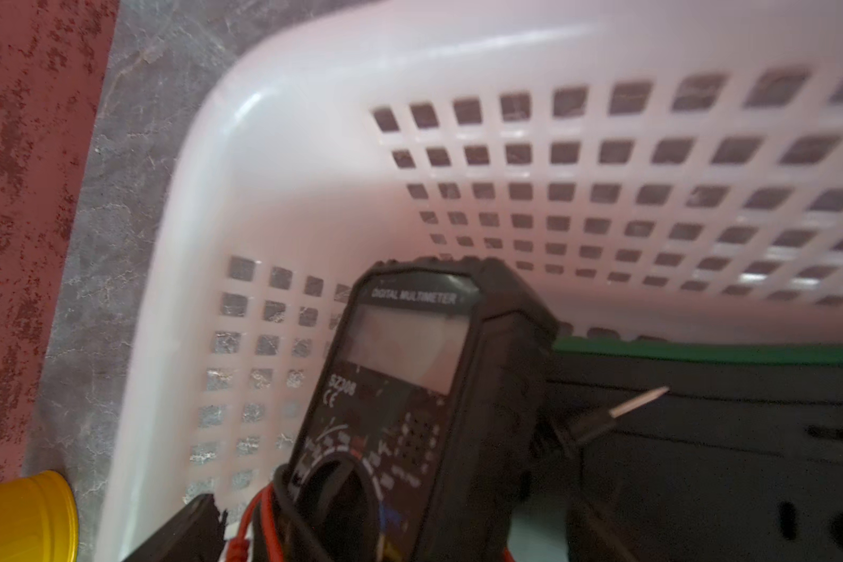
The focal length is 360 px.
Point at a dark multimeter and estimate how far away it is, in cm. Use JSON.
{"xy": [409, 457], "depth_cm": 8.0}
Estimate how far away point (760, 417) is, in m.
0.091
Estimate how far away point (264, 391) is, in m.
0.115
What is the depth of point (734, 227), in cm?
9.0
